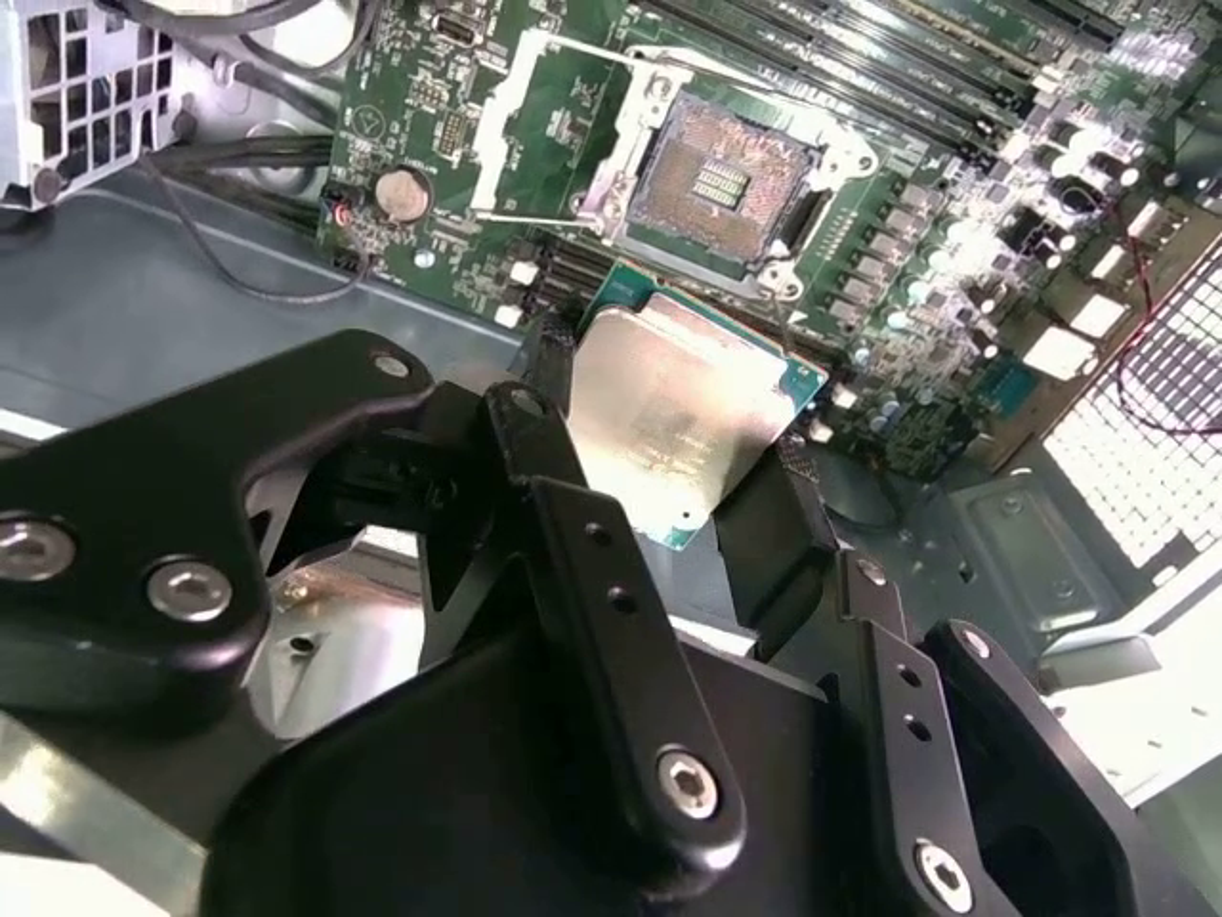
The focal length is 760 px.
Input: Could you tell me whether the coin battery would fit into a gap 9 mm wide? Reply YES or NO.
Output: NO
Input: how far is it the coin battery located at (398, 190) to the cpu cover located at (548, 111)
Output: 66 mm
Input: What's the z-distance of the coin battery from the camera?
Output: 292 mm
